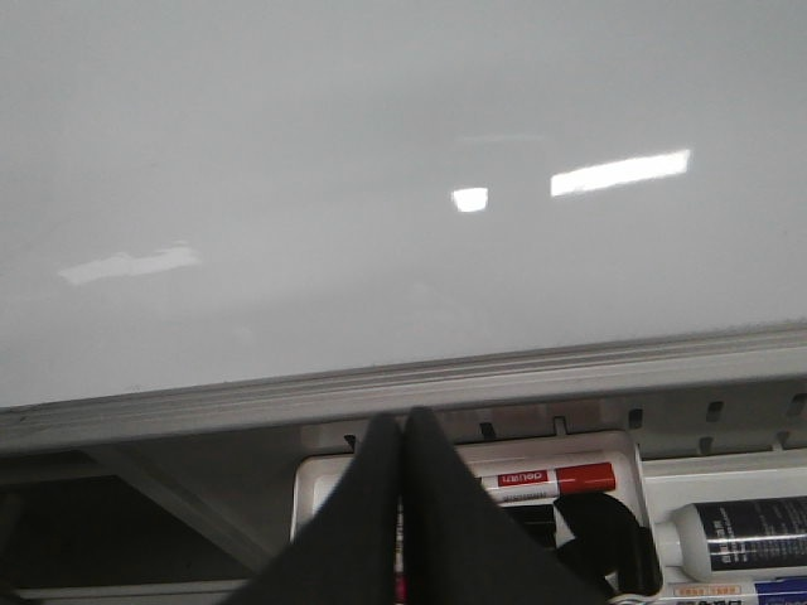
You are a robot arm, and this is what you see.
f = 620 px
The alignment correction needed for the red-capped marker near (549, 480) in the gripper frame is 8.1 centimetres right and 15.1 centimetres down.
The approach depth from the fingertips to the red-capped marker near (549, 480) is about 18.7 centimetres.
